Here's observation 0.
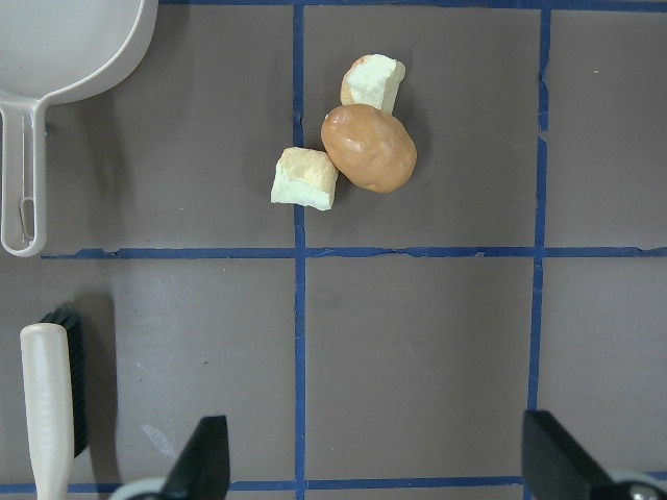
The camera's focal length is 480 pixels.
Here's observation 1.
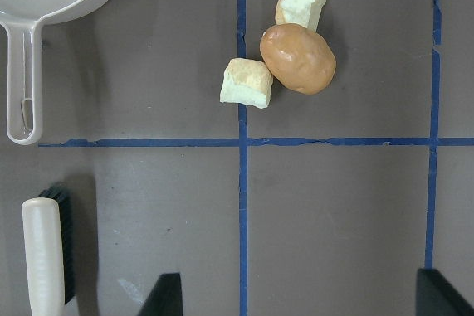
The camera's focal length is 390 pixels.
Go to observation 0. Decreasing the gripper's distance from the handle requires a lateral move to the left.
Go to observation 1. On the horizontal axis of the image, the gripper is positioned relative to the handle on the right.
